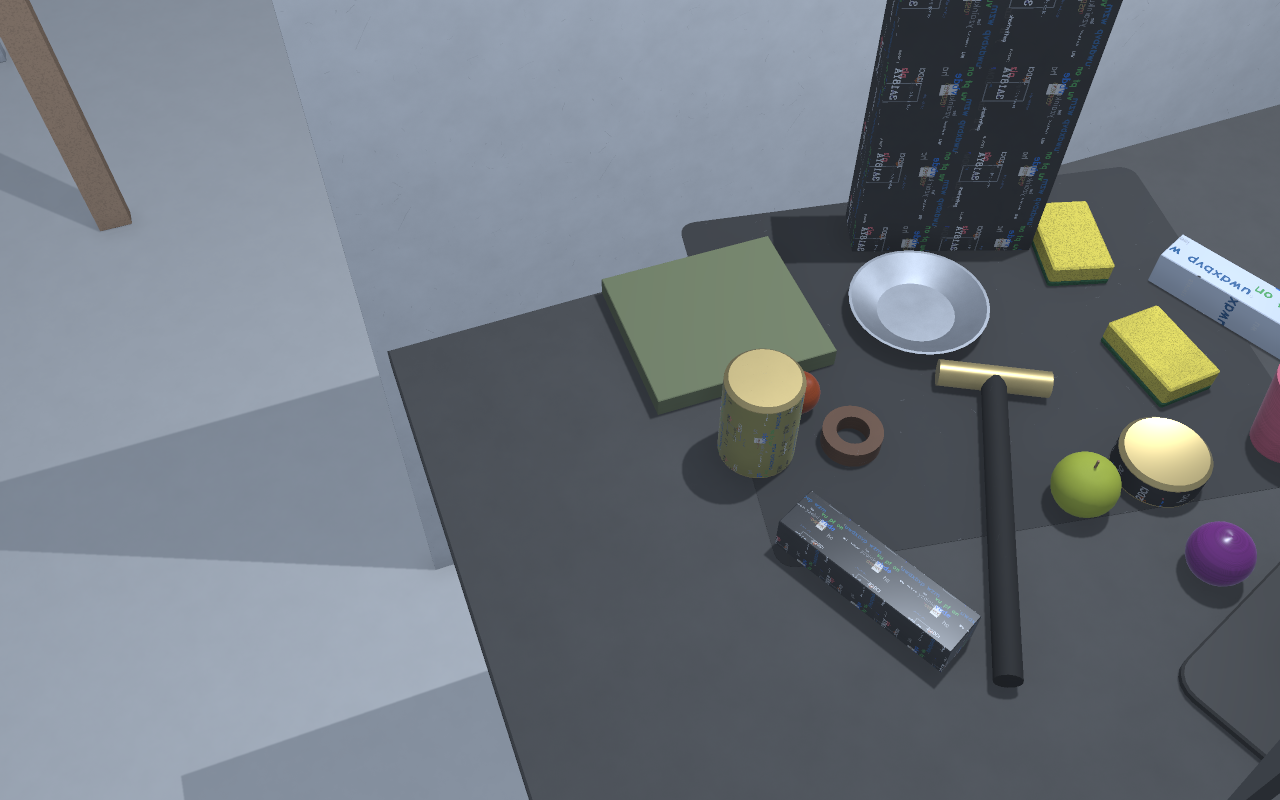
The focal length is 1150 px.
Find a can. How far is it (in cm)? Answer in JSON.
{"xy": [1161, 461], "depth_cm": 106.3}
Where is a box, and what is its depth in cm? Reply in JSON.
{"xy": [712, 319], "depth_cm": 118.5}
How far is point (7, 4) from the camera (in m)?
2.15
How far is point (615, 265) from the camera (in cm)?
163.3
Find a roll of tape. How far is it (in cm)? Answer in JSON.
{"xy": [856, 422], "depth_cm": 112.0}
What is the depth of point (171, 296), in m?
2.48
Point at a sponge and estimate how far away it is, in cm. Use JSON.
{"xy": [1071, 246], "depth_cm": 124.2}
